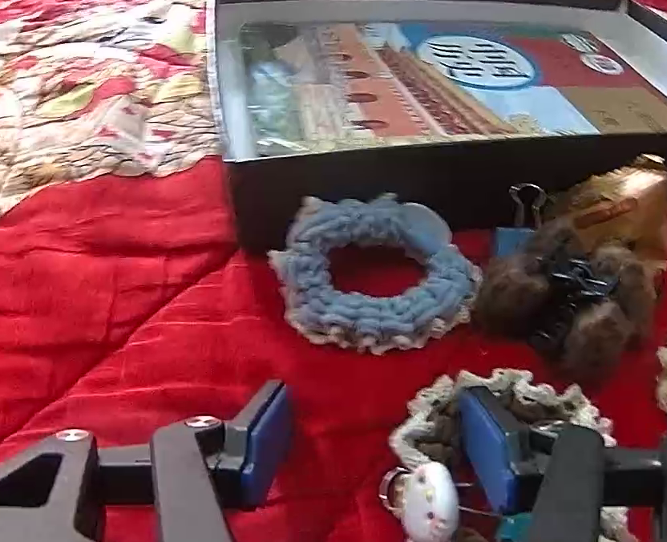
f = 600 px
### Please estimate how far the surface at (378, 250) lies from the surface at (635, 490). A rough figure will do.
142 mm

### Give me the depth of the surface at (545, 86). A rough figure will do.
324 mm

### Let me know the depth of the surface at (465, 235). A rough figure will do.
231 mm

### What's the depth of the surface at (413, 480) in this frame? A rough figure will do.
140 mm

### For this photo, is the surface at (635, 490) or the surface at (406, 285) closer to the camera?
The surface at (635, 490)

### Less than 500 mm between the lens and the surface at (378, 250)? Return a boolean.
True

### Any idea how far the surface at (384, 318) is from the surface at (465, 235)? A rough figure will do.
64 mm

